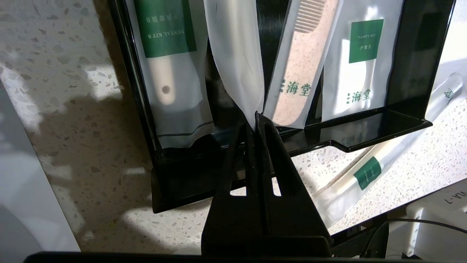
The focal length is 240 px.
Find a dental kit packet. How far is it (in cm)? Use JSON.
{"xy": [172, 73], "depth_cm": 13.5}
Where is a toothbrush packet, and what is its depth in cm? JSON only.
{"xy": [233, 55], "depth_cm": 13.0}
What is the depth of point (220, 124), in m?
0.162
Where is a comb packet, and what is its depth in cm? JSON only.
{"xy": [302, 73], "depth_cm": 16.9}
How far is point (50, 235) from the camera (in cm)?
16.4
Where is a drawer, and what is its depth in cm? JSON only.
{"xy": [408, 120], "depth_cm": 18.7}
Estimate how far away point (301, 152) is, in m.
0.167
